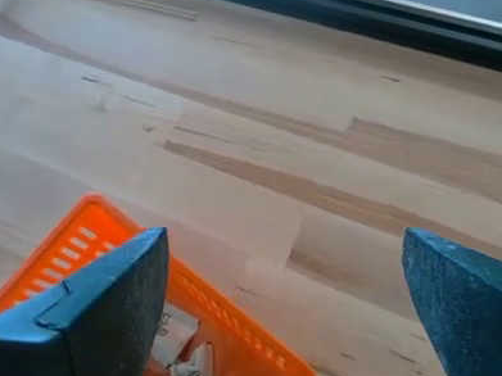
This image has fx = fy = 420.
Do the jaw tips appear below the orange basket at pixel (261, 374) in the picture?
no
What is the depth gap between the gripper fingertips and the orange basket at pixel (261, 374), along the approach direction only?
8.2 cm
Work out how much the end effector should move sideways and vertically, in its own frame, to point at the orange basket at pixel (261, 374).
0.4 cm left, 13.1 cm down
